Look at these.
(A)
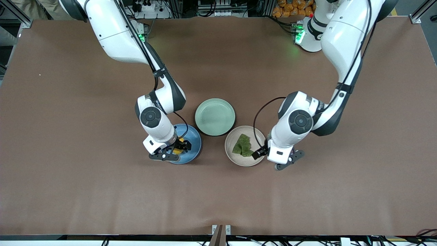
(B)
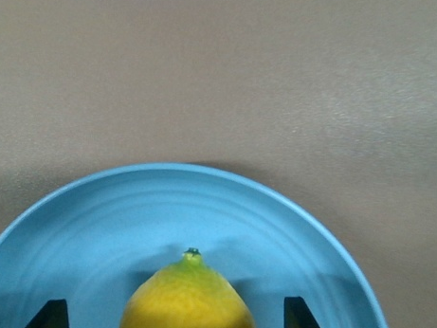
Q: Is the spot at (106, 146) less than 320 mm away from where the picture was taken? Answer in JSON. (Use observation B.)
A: {"answer": true}
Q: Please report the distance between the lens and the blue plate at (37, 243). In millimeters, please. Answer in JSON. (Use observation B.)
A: {"answer_mm": 164}
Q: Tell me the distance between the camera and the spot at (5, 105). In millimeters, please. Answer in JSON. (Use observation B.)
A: {"answer_mm": 181}
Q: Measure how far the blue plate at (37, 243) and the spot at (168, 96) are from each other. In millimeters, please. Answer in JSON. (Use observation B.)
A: {"answer_mm": 92}
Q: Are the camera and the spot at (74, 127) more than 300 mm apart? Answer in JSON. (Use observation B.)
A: {"answer": false}
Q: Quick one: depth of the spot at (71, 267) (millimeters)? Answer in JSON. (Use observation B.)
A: {"answer_mm": 171}
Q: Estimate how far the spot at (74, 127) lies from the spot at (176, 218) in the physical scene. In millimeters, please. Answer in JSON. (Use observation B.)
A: {"answer_mm": 69}
